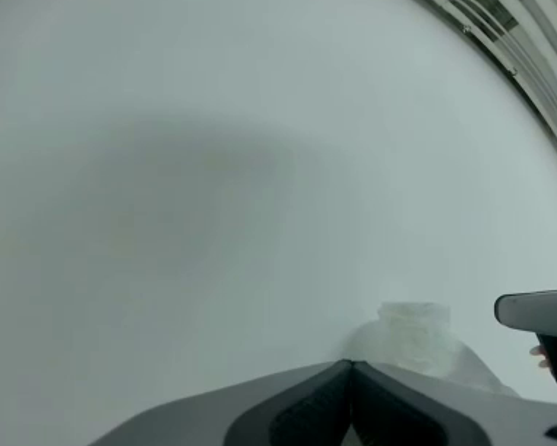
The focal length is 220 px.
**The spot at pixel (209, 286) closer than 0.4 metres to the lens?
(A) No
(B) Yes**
B

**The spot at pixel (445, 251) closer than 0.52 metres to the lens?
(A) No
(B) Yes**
B

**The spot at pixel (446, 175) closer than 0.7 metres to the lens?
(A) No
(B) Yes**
B

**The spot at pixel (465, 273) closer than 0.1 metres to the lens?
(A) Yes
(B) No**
B

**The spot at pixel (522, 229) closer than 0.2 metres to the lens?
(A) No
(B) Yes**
A

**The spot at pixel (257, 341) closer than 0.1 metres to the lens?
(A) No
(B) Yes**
A

